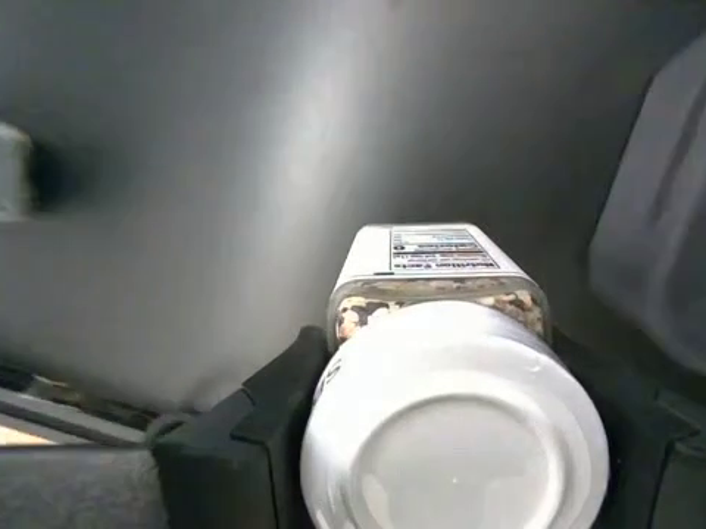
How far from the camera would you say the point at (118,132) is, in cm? 26.4 centimeters
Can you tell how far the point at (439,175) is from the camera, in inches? 9.6 inches
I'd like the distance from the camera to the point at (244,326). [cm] 26.7 centimeters
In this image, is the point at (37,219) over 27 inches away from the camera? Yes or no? no
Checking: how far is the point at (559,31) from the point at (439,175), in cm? 9.1 centimeters
